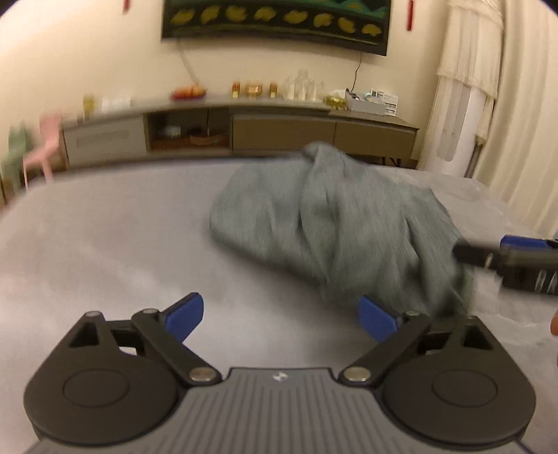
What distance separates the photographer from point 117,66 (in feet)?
3.90

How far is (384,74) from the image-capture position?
1.47 metres

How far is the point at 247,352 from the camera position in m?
0.21

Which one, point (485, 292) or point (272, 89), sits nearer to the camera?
point (485, 292)

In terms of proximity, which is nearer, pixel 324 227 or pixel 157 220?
pixel 324 227

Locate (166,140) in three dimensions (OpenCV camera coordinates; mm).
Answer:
(-691, -574, 1376)

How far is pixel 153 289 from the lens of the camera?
252mm

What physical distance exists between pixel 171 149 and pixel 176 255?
49.04 inches

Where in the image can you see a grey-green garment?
[331,223]

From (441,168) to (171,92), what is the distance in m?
1.92

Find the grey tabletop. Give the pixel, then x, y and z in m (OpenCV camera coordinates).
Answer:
[104, 244], at (-0.246, 0.011, 0.299)

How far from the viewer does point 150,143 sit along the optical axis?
127.6 cm

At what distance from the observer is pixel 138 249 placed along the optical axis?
298 mm

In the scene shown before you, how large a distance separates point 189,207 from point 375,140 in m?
1.34

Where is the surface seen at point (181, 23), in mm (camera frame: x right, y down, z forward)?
(-590, -1245, 1053)

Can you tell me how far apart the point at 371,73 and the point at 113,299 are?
6.222ft

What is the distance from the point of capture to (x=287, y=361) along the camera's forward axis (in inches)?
8.06

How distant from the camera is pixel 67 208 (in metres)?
0.36

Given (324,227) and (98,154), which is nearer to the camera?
(324,227)
